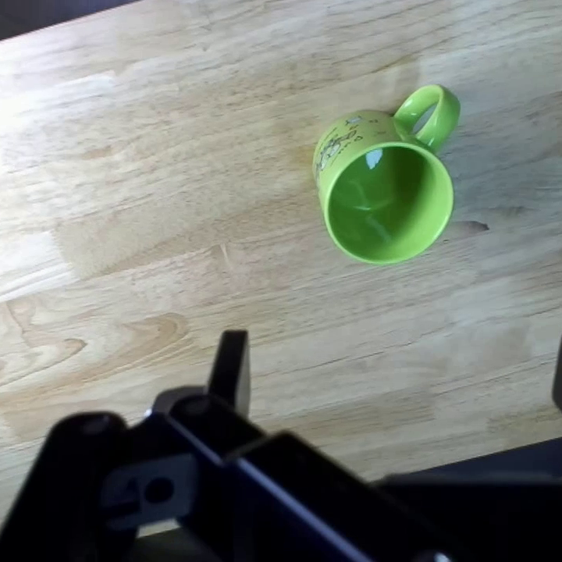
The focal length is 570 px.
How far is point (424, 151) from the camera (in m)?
0.36
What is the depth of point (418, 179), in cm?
42.9
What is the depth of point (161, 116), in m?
0.43
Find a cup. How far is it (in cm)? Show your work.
Position in the image: (385, 186)
Edges: (377, 264), (388, 113)
Apparent span = √((388 − 377)² + (264 − 113)²) = 151 px
Actual span ≈ 11.1 cm
Distance = focal length × actual span ÷ apparent span = 570 × 11.1 ÷ 151 = 41.9 cm
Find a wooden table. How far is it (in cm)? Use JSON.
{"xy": [163, 235], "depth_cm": 47.5}
